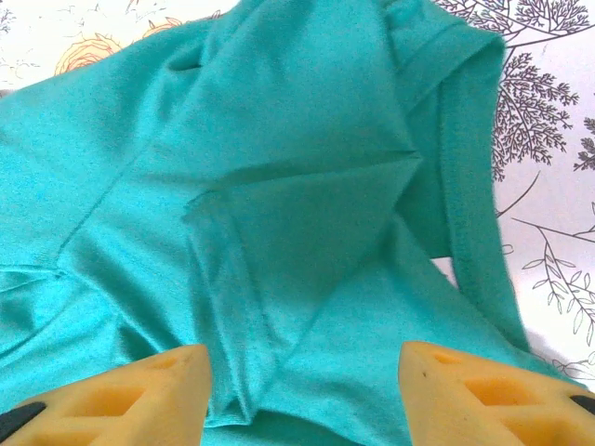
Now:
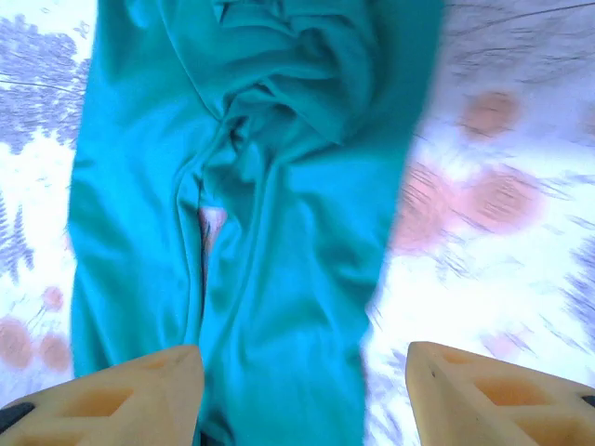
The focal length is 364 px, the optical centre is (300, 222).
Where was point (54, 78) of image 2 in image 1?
out of view
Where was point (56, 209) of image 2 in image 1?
out of view
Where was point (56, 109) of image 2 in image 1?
out of view
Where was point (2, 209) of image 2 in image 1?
out of view
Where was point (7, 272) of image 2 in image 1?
out of view
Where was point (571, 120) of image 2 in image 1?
out of view
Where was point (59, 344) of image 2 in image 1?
out of view
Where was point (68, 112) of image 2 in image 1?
out of view
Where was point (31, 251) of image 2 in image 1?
out of view
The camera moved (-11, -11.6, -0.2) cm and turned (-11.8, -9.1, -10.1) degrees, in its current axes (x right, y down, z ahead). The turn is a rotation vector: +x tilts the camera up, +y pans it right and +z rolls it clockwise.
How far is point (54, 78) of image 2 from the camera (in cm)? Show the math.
Same point in image 1: out of view, so can't triangulate
Estimated depth: about 23.0 cm
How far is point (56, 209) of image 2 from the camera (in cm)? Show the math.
Same point in image 1: out of view, so can't triangulate
Estimated depth: about 23.9 cm
